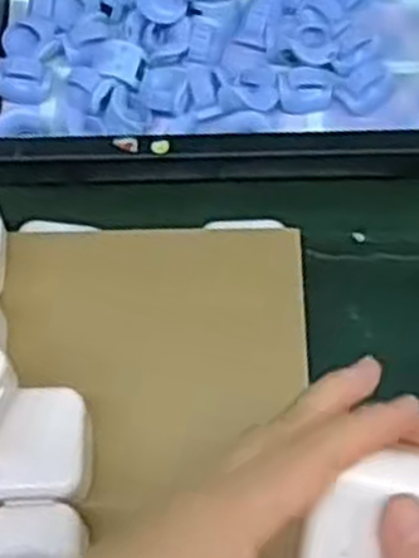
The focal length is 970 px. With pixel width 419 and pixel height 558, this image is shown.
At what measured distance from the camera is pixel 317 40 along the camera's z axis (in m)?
0.64

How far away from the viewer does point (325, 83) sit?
639 millimetres

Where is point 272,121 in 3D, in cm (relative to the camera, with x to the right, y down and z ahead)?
(4.2, -10.5, 63.7)

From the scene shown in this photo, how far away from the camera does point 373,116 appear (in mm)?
648

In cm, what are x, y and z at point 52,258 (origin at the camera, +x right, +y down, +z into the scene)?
(-9.1, -1.3, 56.7)

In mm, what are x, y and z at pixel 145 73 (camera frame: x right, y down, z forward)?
(-43, -139, 647)

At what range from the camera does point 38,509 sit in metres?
0.48

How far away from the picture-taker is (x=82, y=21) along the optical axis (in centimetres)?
65.9

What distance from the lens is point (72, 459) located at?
0.49 m

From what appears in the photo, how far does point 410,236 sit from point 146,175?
0.17 m

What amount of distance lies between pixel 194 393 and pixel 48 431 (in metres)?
0.08

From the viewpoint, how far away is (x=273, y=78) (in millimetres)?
644

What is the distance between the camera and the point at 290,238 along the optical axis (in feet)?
1.87

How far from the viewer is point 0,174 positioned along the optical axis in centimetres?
61.2

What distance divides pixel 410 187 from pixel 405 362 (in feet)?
0.43
